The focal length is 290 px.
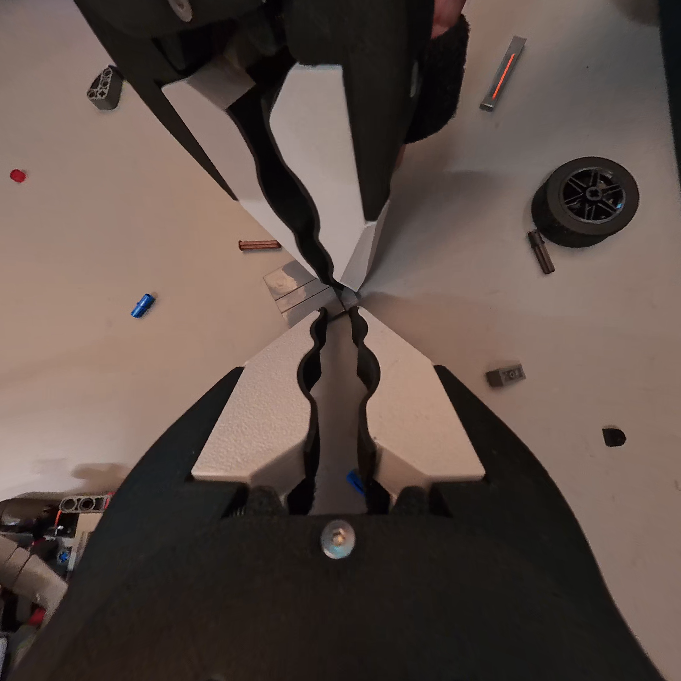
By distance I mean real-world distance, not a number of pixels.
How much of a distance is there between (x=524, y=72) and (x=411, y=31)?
7.16 inches

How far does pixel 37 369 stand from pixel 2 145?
0.540 feet

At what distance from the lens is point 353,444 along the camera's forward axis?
0.493 ft

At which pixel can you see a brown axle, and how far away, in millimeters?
(259, 245), 166 millimeters

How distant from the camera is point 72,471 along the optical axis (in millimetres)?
163

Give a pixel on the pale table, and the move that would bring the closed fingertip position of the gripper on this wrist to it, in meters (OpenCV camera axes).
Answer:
[111, 367], offset (-0.136, 0.032, 0.018)

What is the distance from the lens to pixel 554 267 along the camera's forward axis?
15.2 centimetres

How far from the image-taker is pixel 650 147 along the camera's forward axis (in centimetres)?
15.5

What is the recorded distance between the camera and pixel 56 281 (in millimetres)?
181

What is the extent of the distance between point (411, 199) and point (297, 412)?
0.471 feet

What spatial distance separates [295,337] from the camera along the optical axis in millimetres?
109

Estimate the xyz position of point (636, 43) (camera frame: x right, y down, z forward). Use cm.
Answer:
(16.9, -16.9, 16.3)

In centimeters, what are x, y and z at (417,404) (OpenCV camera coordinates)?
(2.2, 1.8, 8.0)

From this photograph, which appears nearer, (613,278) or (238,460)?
(238,460)

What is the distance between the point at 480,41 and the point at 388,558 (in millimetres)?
263

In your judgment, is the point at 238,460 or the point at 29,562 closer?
the point at 238,460

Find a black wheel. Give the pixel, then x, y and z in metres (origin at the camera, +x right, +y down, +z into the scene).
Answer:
(586, 206), at (0.121, -0.066, 0.140)

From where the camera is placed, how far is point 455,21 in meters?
0.071

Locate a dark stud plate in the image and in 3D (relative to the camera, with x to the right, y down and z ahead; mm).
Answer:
(506, 376), at (82, 18, 142)

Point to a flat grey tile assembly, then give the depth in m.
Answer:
[294,290], 0.164 m

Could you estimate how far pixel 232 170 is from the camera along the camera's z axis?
0.101 metres

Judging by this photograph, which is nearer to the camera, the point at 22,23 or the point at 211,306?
the point at 211,306
